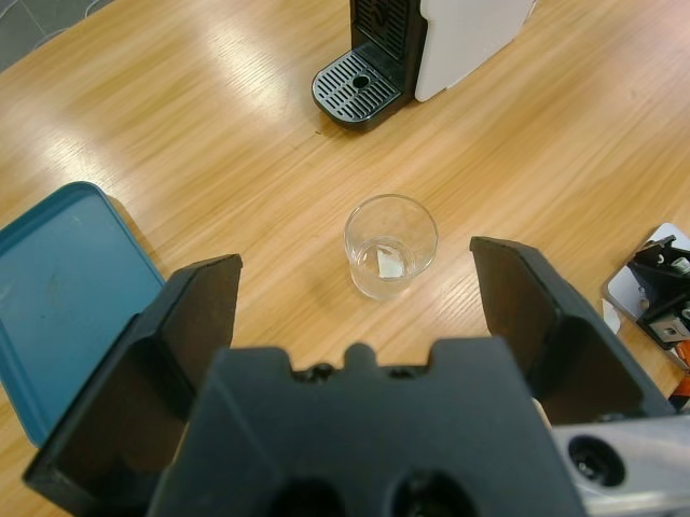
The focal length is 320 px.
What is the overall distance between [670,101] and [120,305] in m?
0.663

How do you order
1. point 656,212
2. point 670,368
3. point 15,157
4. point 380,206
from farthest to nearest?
point 15,157
point 656,212
point 670,368
point 380,206

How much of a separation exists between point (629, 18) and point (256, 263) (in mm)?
586

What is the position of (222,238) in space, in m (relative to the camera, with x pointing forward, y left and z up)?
(0.332, 0.135, 0.042)

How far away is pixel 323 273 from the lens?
12.64 inches

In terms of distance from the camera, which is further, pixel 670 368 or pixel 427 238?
pixel 670 368

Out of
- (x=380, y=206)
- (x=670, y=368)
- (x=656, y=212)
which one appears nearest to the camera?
(x=380, y=206)

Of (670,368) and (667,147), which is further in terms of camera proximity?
(667,147)

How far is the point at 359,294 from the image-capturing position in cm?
31.5

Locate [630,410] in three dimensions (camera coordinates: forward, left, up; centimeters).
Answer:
(6.1, -5.4, -2.6)

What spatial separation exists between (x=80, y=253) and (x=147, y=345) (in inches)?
13.70

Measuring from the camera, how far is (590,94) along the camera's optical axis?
0.376m

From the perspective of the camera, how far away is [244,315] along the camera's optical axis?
0.311 meters

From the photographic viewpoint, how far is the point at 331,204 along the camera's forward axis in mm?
341

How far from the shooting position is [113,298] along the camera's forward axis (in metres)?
0.315

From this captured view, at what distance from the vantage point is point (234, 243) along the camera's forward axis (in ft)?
1.086

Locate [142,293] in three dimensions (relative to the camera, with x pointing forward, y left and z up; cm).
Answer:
(31.6, 20.7, -1.4)

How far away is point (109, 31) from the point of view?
1.350 ft

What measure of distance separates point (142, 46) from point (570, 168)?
54.0cm

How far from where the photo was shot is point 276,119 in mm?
371

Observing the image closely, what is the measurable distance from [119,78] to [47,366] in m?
0.345

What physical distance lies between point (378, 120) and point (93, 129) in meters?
0.333

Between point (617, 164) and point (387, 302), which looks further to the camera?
point (617, 164)
